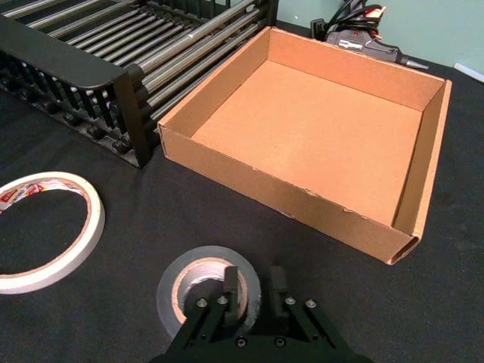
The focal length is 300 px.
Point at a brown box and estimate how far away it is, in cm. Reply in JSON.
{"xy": [280, 200], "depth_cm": 22.2}
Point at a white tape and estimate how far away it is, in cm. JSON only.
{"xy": [91, 235], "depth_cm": 20.4}
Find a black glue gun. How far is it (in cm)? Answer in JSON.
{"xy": [363, 38], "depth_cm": 35.1}
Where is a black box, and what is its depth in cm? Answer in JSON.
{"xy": [69, 63], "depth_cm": 19.4}
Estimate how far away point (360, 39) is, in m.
0.352
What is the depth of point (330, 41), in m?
0.361
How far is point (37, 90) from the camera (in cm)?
28.8
